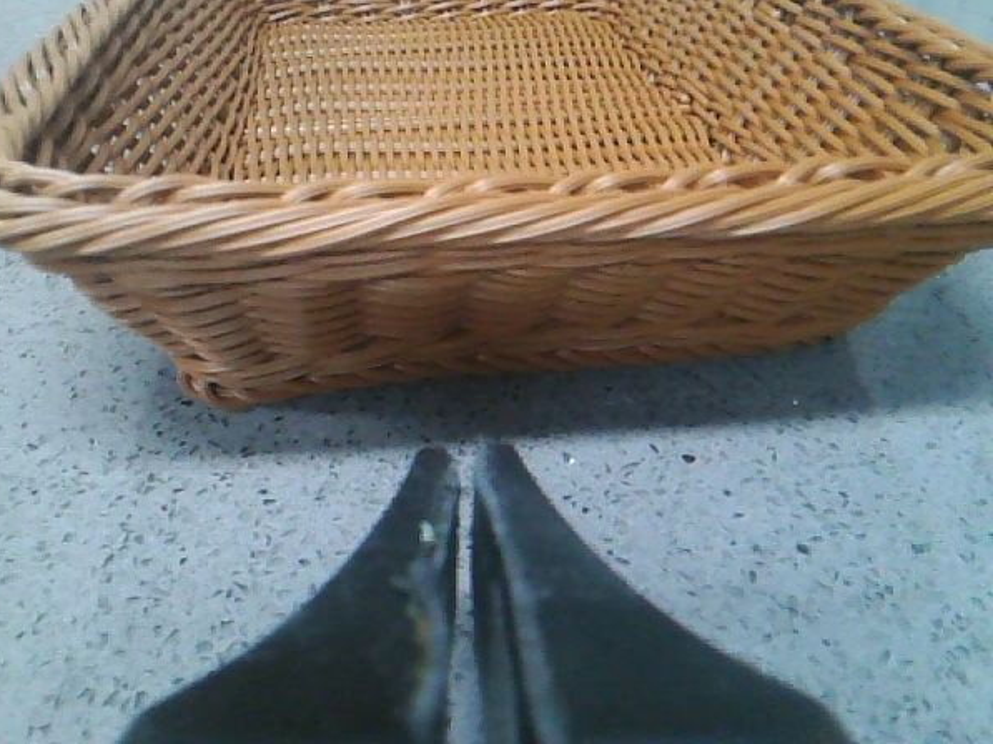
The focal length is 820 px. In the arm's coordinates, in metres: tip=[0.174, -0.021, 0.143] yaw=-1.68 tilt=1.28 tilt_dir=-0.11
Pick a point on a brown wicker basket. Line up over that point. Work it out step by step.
Brown wicker basket: pixel (330, 165)
Spot straight below the gripper: (446, 698)
Offset right in the picture ~ -0.043 m
Offset up in the picture ~ 0.180 m
Picture right, in the arm's axes = (cos(yaw), sin(yaw)) = (cos(-1.68), sin(-1.68)) = (-0.109, -0.994)
Picture up, in the arm's axes = (-sin(yaw), cos(yaw)) = (0.994, -0.109)
Move = offset right * picture right + offset up * picture up = -0.043 * (-0.109, -0.994) + 0.180 * (0.994, -0.109) = (0.184, 0.023) m
Goal = tip + move = (0.174, -0.021) + (0.184, 0.023) = (0.358, 0.002) m
Length of the move = sqrt(0.184**2 + 0.023**2) = 0.185 m
Lined up already (within 0.02 m)? 0.185 >= 0.02, so no
